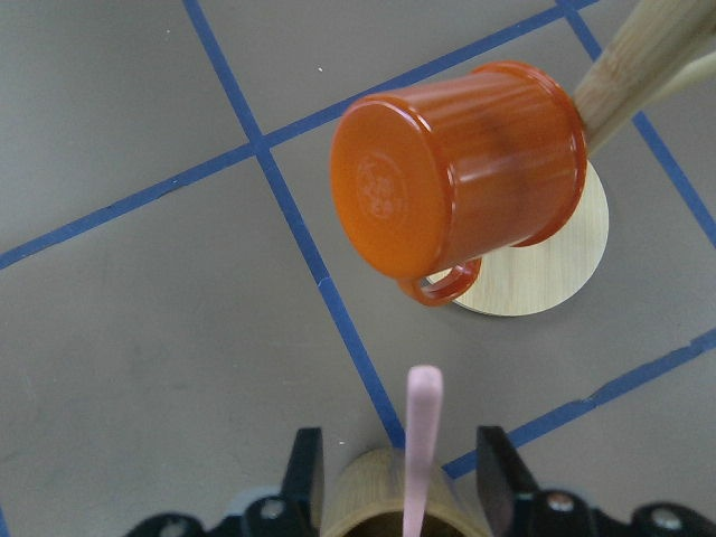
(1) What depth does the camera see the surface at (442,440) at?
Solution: I'd say 310 mm.
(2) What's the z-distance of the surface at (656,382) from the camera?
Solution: Somewhere near 313 mm.
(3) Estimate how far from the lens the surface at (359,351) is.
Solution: Around 321 mm.
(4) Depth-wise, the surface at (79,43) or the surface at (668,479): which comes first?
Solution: Closer: the surface at (668,479)
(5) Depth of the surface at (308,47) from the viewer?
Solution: Roughly 360 mm.
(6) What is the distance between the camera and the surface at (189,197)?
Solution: Looks like 342 mm.
